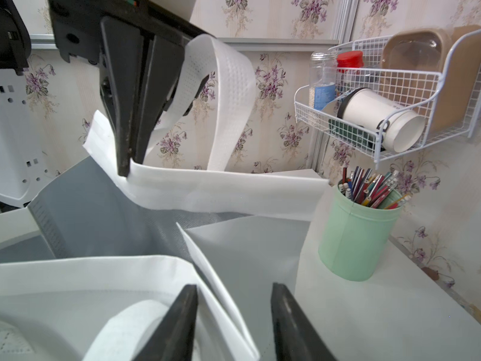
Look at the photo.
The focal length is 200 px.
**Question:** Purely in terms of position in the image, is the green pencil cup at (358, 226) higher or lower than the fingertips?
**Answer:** higher

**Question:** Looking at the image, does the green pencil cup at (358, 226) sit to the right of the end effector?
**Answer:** yes

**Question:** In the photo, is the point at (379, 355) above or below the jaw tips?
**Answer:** below

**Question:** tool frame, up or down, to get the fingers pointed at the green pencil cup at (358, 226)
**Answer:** down

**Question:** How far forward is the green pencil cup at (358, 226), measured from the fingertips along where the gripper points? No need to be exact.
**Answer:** around 0.21 m

